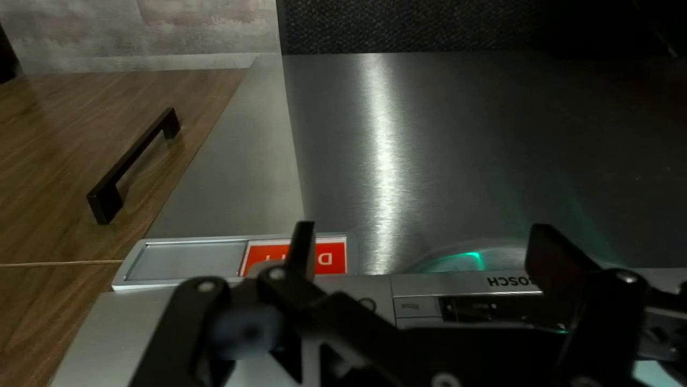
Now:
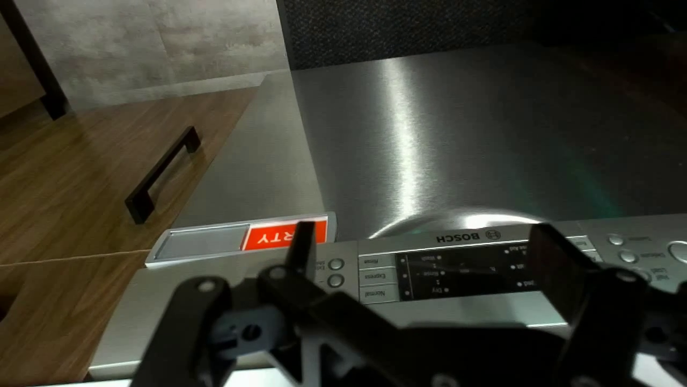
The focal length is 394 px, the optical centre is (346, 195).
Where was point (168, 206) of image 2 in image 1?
[141, 204]
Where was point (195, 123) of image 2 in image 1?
[173, 104]
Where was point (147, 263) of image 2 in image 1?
[114, 285]
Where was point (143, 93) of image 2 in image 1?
[111, 62]
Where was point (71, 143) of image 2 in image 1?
[20, 113]
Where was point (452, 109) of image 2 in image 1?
[469, 117]
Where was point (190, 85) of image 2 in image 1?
[167, 59]
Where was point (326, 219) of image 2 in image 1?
[343, 242]
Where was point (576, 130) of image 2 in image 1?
[610, 154]
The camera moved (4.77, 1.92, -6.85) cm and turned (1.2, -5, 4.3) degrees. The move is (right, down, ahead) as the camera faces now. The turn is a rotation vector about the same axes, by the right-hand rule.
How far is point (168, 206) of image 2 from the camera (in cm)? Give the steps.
Same point in image 1: (141, 204)
Lens distortion: small
With the camera's turn undone = (141, 204) rotated by (-1.2, 5, -4.3) degrees = (184, 225)
Parallax in y = 225 - 206 = 19 px
Pixels from centre = 225 - 195 = 30 px
Depth = (focal length * move down - pixels from centre * move ahead) / parallax = (394 * 1.92 - 30 * (-6.85)) / 19 = (756.48 - (-205.5)) / 19 = 961.98 / 19 = 50.6 cm
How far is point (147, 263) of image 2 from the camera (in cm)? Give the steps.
Same point in image 1: (114, 285)
Lens distortion: small
With the camera's turn undone = (114, 285) rotated by (-1.2, 5, -4.3) degrees = (164, 305)
Parallax in y = 305 - 263 = 42 px
Pixels from centre = 305 - 195 = 110 px
Depth = (focal length * move down - pixels from centre * move ahead) / parallax = (394 * 1.92 - 110 * (-6.85)) / 42 = (756.48 - (-753.5)) / 42 = 1509.98 / 42 = 36.0 cm
